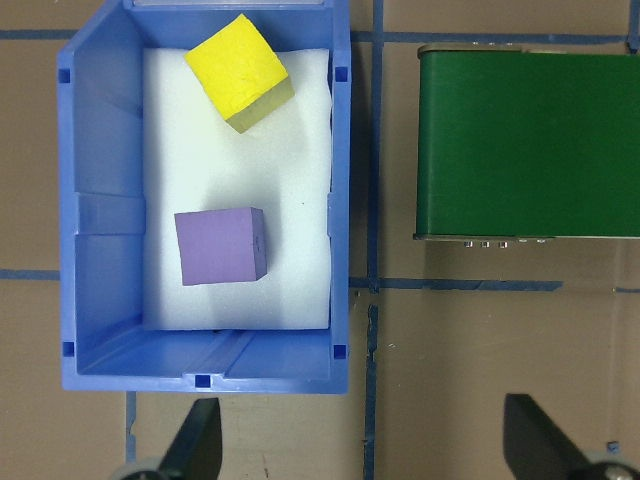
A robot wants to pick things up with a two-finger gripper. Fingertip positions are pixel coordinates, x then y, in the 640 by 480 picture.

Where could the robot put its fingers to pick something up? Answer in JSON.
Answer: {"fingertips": [[177, 249], [273, 241]]}

